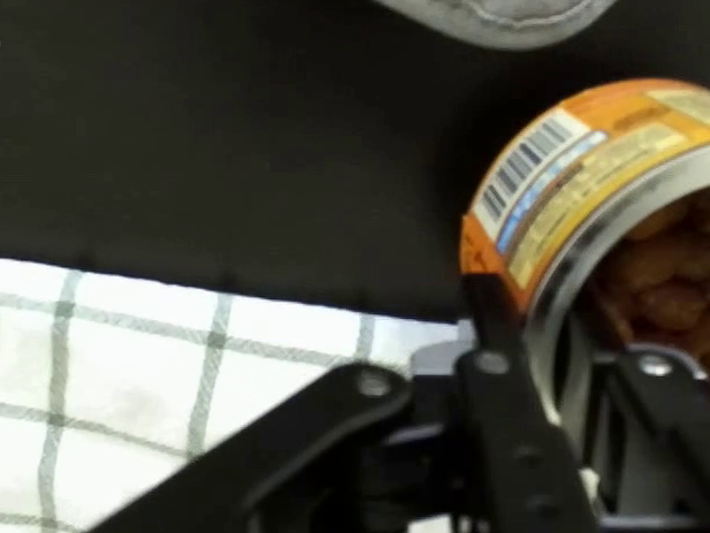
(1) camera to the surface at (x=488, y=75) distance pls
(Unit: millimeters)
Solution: About 214 mm.
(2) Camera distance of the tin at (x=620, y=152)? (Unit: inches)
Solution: About 6.1 in.
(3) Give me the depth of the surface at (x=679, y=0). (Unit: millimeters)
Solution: About 210 mm.
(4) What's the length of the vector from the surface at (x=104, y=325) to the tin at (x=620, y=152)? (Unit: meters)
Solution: About 0.135 m.
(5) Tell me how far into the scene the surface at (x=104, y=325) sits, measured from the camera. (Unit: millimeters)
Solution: About 218 mm.
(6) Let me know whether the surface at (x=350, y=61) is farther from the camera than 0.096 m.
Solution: Yes.
